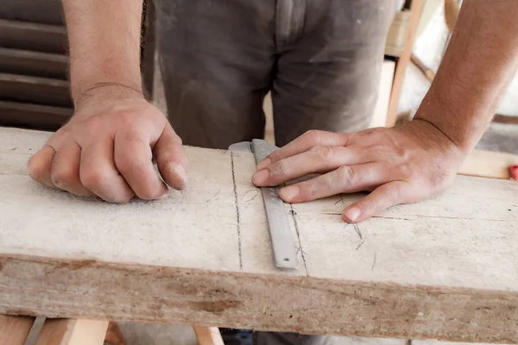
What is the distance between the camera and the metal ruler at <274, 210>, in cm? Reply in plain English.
The metal ruler at <274, 210> has a depth from the camera of 60.8 cm.
